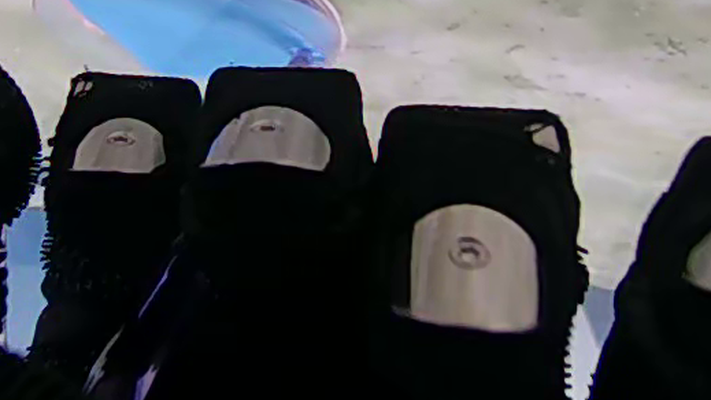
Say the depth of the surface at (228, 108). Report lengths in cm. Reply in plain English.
From the viewpoint of this photo, the surface at (228, 108) is 9.4 cm away.
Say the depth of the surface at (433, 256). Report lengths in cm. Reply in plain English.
From the viewpoint of this photo, the surface at (433, 256) is 8.1 cm away.
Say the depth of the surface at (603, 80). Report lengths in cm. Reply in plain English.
From the viewpoint of this photo, the surface at (603, 80) is 19.3 cm away.
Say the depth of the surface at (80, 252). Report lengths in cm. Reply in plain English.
From the viewpoint of this photo, the surface at (80, 252) is 10.5 cm away.
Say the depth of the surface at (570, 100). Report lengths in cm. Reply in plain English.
From the viewpoint of this photo, the surface at (570, 100) is 20.5 cm away.
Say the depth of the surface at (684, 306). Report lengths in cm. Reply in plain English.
From the viewpoint of this photo, the surface at (684, 306) is 7.2 cm away.
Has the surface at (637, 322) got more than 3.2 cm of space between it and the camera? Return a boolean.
True
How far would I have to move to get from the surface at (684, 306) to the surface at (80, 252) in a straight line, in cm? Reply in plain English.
distance from the surface at (684, 306) to the surface at (80, 252) is roughly 7.6 cm
